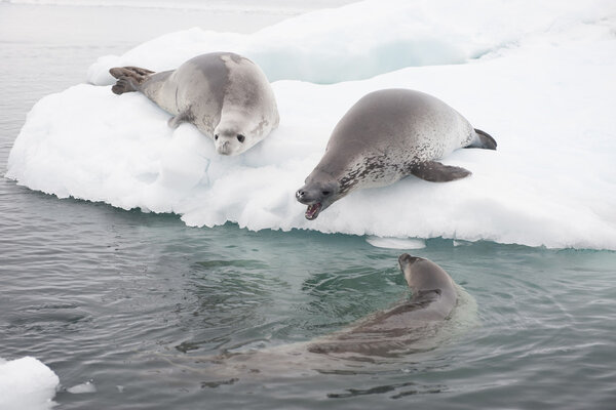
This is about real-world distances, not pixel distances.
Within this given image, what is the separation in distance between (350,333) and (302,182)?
2.42 m

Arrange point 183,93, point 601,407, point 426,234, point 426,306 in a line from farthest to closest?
point 183,93, point 426,234, point 426,306, point 601,407

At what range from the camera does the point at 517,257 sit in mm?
5695

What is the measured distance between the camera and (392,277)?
5.32 meters

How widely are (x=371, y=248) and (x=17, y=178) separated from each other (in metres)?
4.24

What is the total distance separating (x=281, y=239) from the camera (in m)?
6.20

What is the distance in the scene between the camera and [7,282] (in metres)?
5.05

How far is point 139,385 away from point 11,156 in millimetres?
5523

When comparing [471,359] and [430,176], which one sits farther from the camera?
[430,176]

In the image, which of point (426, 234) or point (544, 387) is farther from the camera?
point (426, 234)

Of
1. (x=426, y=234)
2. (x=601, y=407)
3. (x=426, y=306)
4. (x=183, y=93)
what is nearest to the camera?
(x=601, y=407)

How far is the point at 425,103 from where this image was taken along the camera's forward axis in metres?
6.79

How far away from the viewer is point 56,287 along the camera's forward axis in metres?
4.96

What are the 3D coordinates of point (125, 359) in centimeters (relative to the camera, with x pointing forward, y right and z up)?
(384, -97, -82)

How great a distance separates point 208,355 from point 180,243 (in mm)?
2273

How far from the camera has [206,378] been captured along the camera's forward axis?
3.61 metres

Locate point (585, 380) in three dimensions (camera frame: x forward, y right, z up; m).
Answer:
(3.75, 1.44, -0.92)

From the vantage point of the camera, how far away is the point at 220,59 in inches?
300

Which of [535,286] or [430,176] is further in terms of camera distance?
[430,176]

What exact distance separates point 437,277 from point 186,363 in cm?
191

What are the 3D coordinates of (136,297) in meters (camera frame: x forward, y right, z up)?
(4.84, -1.15, -0.62)

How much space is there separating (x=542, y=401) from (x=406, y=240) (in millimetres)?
2638

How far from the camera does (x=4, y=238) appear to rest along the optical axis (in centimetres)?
606
